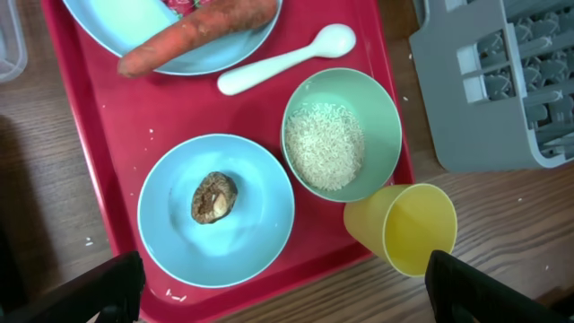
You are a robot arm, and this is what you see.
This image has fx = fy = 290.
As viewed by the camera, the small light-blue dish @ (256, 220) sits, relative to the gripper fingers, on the left.
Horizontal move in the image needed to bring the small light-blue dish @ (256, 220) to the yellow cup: right.
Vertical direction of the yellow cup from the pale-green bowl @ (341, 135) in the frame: down
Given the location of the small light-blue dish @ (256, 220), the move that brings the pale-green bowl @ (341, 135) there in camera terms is 8.4 centimeters left, 8.2 centimeters down and 2.4 centimeters back.
